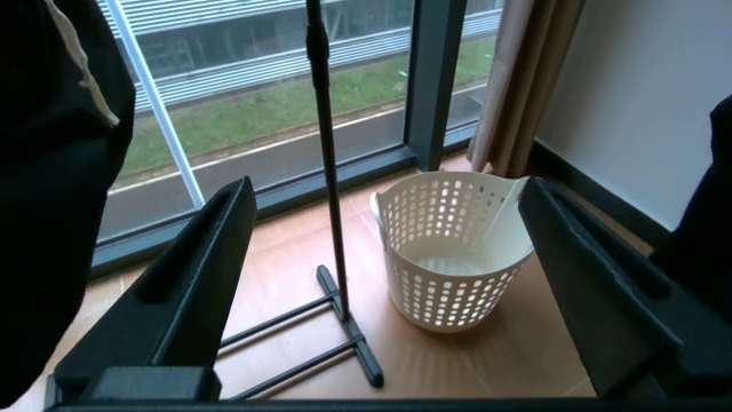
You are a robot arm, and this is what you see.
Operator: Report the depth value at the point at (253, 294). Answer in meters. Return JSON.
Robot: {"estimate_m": 1.080}
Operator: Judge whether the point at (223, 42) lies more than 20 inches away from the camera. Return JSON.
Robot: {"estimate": true}
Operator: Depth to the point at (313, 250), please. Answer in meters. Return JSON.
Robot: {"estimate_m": 1.195}
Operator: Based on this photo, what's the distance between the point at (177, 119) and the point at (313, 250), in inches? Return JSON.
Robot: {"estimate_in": 21.4}
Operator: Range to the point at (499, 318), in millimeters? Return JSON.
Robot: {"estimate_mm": 1045}
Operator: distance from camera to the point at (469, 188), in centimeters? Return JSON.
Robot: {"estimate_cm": 104.5}
